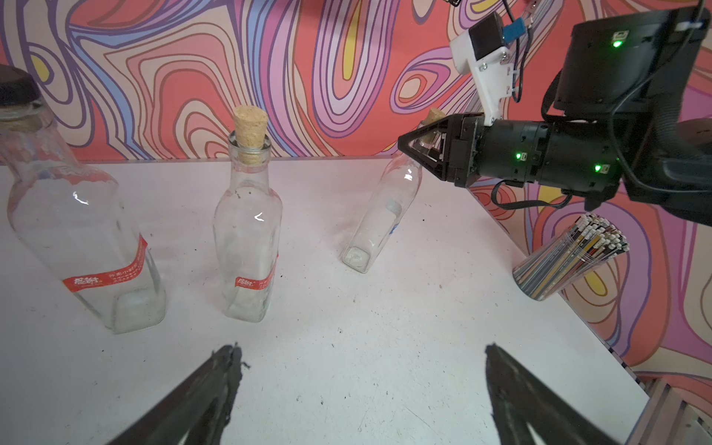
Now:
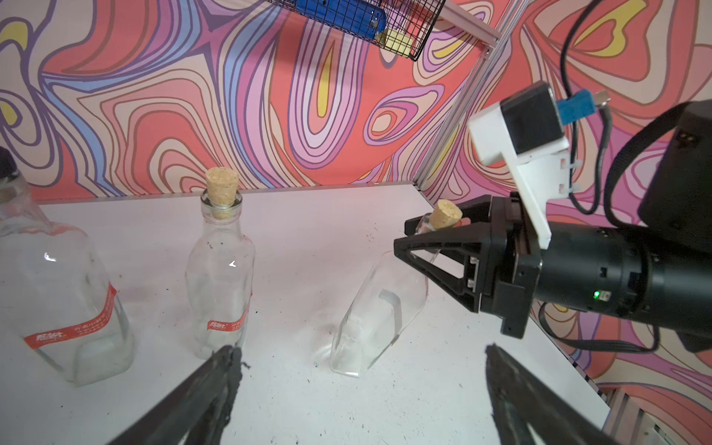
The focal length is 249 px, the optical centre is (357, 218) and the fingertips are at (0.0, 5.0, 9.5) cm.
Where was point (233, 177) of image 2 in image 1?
[262, 116]
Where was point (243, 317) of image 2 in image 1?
[269, 277]
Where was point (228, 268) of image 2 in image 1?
[256, 222]
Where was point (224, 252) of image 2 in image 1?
[252, 203]
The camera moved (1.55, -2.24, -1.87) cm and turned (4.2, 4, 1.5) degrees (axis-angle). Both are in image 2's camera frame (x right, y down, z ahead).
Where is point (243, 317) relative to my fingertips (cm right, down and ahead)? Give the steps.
In image 1: (269, 277)
Lens distortion: small, but non-square pixels can throw off triangulation
Depth ≈ 29.1 cm
Right of the camera ≈ -13.3 cm
Down from the camera ≈ 10.8 cm
Offset = (right, down, depth) − fingertips = (-13.3, 10.8, 29.1) − (0.0, 5.0, 9.5) = (-13.3, 5.8, 19.6) cm
Between the fingers? no
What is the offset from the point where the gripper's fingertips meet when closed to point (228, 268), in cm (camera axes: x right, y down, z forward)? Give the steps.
In image 1: (256, 222)
Lens distortion: small, but non-square pixels can throw off triangulation
Depth ≈ 23.0 cm
Right of the camera ≈ -11.9 cm
Down from the camera ≈ 4.3 cm
Offset = (right, down, depth) − fingertips = (-11.9, 4.3, 23.0) − (0.0, 5.0, 9.5) = (-11.9, -0.7, 13.5) cm
Between the fingers? no
